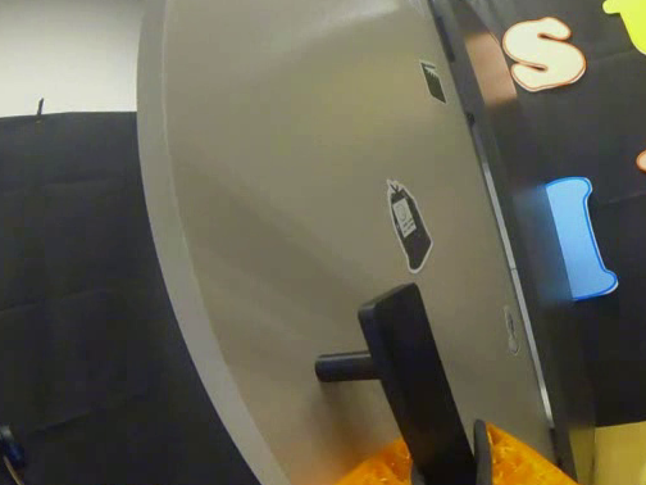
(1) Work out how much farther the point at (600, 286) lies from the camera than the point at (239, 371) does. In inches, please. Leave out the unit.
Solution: 24.2
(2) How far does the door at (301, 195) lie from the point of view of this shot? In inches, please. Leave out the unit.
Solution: 5.6
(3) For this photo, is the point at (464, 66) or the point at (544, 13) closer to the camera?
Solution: point at (464, 66)
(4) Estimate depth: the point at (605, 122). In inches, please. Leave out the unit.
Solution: 28.2
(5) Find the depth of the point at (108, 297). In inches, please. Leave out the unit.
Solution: 54.6
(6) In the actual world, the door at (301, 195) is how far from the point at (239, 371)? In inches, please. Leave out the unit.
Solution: 2.8
